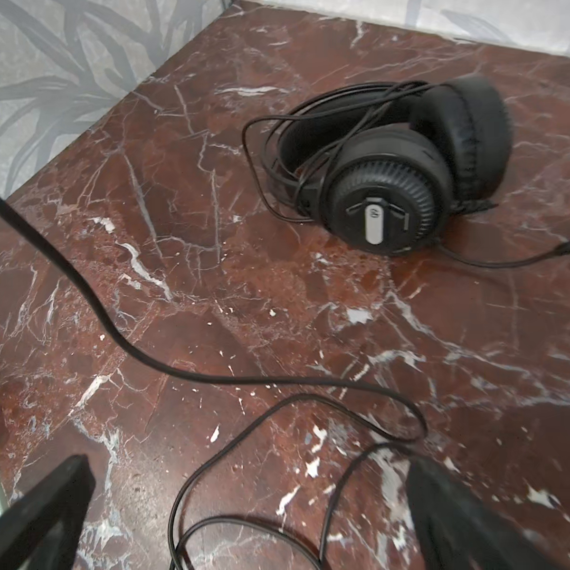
Scanning the photo from its left edge to its right, does the centre come after or before the headset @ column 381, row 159?
[a] before [b] after
=> a
If the gripper moves right in the camera's view, relative to the smooth earcup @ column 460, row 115 is it heading toward it or away from it?
[a] away from it [b] toward it
=> b
If the robot turns its camera a little to the right, does the headset move toward the middle of the view?
[a] no [b] yes
=> b
In a left-to-right scan of the image, is the smooth earcup met before or after the midpoint?
[a] before [b] after
=> b
